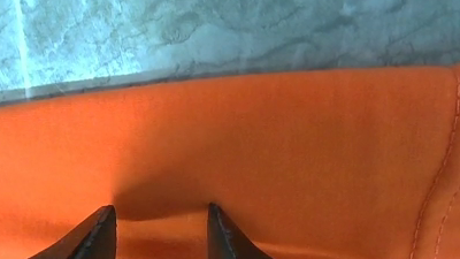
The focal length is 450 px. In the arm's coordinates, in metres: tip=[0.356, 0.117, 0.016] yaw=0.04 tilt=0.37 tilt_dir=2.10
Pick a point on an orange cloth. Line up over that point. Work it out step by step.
Orange cloth: pixel (372, 178)
Spot straight below the gripper: (159, 218)
Gap right in the image ≈ 0.062 m
Gap up in the image ≈ 0.023 m
Image right, in the arm's axes = (cos(yaw), sin(yaw)) = (cos(0.04), sin(0.04)) = (0.999, 0.040)
Image up, in the arm's axes = (-sin(yaw), cos(yaw)) = (-0.040, 0.999)
Move = gap right × image right + gap up × image up = 0.062 × (0.999, 0.040) + 0.023 × (-0.040, 0.999) = (0.061, 0.025) m
New position = tip + move = (0.356, 0.117) + (0.061, 0.025) = (0.417, 0.142) m
Length of the move = √(0.061² + 0.025²) = 0.066 m
Lined up before the move (within 0.02 m)? 0.066 ≥ 0.02, so no
